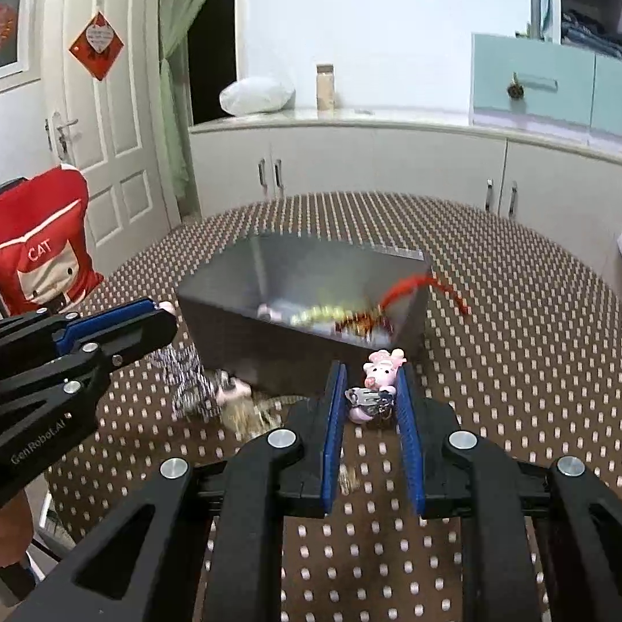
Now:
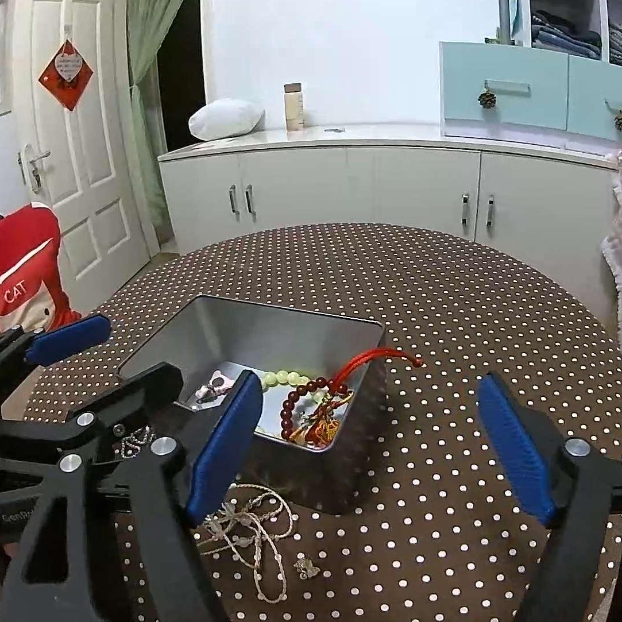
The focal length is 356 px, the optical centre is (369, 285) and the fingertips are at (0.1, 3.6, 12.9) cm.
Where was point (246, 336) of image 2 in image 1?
[295, 274]
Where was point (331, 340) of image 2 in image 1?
[373, 280]
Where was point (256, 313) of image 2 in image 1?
[307, 250]
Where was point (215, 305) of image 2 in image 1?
[268, 243]
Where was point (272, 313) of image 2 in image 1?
[324, 250]
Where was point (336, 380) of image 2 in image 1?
[379, 313]
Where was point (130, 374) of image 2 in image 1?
[184, 298]
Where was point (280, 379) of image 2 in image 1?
[325, 314]
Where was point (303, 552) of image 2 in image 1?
[345, 465]
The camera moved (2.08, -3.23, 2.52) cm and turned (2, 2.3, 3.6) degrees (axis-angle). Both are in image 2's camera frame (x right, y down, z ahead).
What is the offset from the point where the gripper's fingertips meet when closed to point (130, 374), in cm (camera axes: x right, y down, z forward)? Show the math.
In image 1: (184, 298)
Lens distortion: too large to triangulate
Estimated depth ≈ 17.3 cm
Right of the camera ≈ -14.4 cm
Down from the camera ≈ 5.4 cm
Offset = (right, down, depth) - fingertips = (-14.4, 5.4, 17.3) - (0.1, 3.6, 12.9) = (-14.5, 1.8, 4.4) cm
If I closed now, would that point be between the fingertips? no
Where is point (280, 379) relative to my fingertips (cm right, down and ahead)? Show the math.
In image 1: (325, 314)
Lens distortion: too large to triangulate
Estimated depth ≈ 24.5 cm
Right of the camera ≈ -6.4 cm
Down from the camera ≈ 6.8 cm
Offset = (right, down, depth) - fingertips = (-6.4, 6.8, 24.5) - (0.1, 3.6, 12.9) = (-6.5, 3.2, 11.6) cm
If I closed now, would that point be between the fingertips? no
